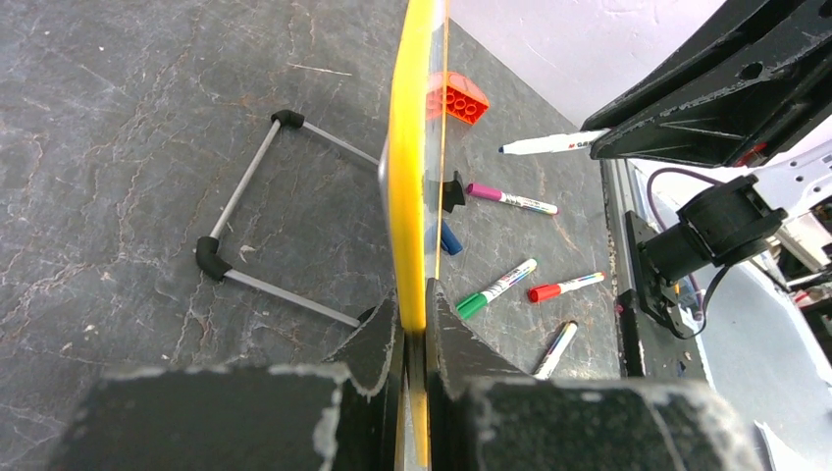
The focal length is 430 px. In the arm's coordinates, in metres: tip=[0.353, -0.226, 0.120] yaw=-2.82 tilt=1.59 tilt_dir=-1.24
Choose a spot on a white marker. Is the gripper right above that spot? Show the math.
White marker: pixel (558, 142)
Spot straight below the gripper: (309, 393)
Offset right in the picture ≈ 0.081 m
Offset up in the picture ≈ 0.114 m
Picture right, in the arm's axes = (cos(yaw), sin(yaw)) = (cos(-2.82), sin(-2.82)) = (-0.949, -0.316)
Picture up, in the arm's axes = (-sin(yaw), cos(yaw)) = (0.316, -0.949)
Move = offset right × picture right + offset up × picture up = 0.081 × (-0.949, -0.316) + 0.114 × (0.316, -0.949) = (-0.041, -0.134) m
New position = tip + move = (0.353, -0.226) + (-0.041, -0.134) = (0.312, -0.360) m
Length of the move = √((-0.041)² + (-0.134)²) = 0.140 m
Lined up (within 0.02 m)? 0.140 ≥ 0.02, so no
